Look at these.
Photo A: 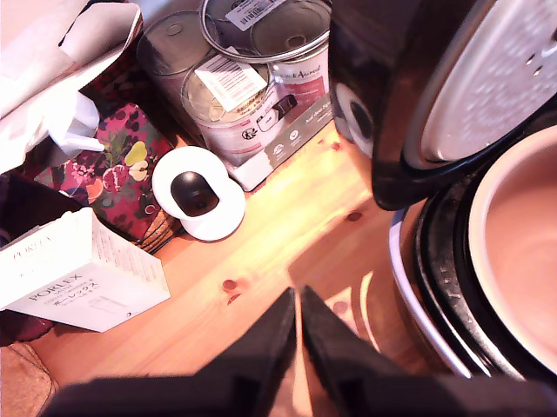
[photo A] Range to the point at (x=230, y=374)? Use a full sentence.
The depth of the point at (x=230, y=374) is 0.080 m.
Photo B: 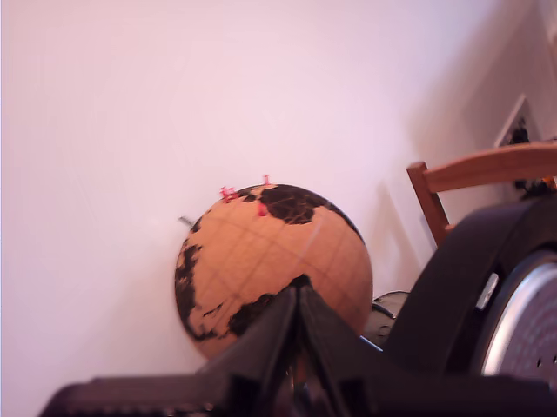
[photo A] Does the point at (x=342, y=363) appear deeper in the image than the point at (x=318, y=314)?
no
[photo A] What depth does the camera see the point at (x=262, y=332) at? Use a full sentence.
The z-distance from the camera to the point at (x=262, y=332) is 0.098 m.
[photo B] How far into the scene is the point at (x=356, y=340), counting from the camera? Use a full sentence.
Relative to the camera, the point at (x=356, y=340) sits at a depth of 0.092 m.
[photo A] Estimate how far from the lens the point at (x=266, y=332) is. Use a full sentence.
As far as I can tell, the point at (x=266, y=332) is 0.098 m from the camera.
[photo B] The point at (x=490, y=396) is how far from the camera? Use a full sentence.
The camera sees the point at (x=490, y=396) at a depth of 0.053 m.
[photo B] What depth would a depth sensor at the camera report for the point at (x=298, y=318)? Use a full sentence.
As far as I can tell, the point at (x=298, y=318) is 0.116 m from the camera.
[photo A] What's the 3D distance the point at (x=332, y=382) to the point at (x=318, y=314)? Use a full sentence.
The segment joining the point at (x=332, y=382) and the point at (x=318, y=314) has a length of 0.030 m.
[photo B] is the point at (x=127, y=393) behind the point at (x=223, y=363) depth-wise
no
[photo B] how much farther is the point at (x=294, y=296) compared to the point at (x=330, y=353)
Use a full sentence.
The front-to-back separation from the point at (x=330, y=353) back to the point at (x=294, y=296) is 0.035 m.
